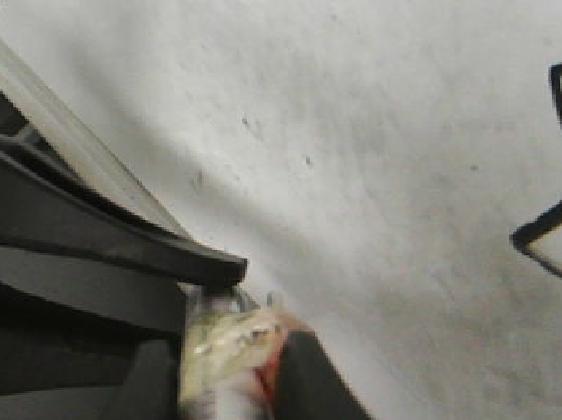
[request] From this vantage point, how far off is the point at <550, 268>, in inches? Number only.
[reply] 7.5
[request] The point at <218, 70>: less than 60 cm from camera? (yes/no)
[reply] Yes.
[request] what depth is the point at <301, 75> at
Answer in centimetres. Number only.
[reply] 22.3
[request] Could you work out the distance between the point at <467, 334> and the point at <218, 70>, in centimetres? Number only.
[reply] 10.8
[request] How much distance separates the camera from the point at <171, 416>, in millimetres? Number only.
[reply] 97
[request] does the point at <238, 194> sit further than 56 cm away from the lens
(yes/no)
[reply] No.
